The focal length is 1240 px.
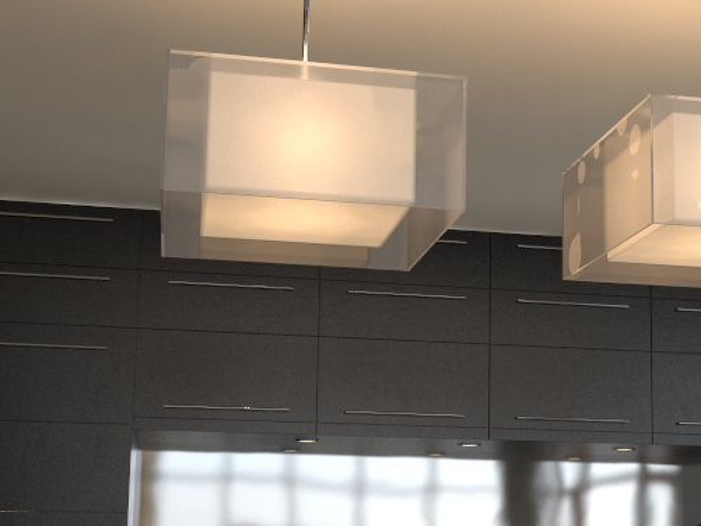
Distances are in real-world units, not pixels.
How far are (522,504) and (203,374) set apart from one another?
1.73 meters

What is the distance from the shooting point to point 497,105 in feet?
12.3

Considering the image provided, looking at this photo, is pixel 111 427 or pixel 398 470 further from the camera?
pixel 398 470

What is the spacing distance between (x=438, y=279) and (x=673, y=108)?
2818mm

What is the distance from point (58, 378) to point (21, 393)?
15cm

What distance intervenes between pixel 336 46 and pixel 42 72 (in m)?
0.87

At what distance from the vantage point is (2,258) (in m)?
4.91

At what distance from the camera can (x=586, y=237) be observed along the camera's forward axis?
8.76 feet

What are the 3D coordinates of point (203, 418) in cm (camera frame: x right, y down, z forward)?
(-58, 62, 490)

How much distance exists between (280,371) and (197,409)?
14.1 inches

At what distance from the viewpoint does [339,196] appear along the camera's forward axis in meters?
2.22

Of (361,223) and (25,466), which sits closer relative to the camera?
(361,223)

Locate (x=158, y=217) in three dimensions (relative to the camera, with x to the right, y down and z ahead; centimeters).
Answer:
(-76, -18, 503)

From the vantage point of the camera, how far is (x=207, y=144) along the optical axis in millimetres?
2209

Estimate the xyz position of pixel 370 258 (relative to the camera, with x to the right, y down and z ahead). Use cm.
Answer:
(4, -1, 277)

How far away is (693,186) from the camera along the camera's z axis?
7.64 feet

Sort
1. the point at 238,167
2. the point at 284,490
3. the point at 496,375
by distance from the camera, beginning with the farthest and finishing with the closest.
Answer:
the point at 284,490 > the point at 496,375 > the point at 238,167

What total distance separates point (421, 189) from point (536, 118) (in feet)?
5.50

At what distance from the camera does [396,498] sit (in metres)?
5.61

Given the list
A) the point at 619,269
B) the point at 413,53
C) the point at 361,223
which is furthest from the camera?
the point at 413,53

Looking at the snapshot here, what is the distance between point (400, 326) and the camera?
5075mm

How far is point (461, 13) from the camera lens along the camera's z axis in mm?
3106
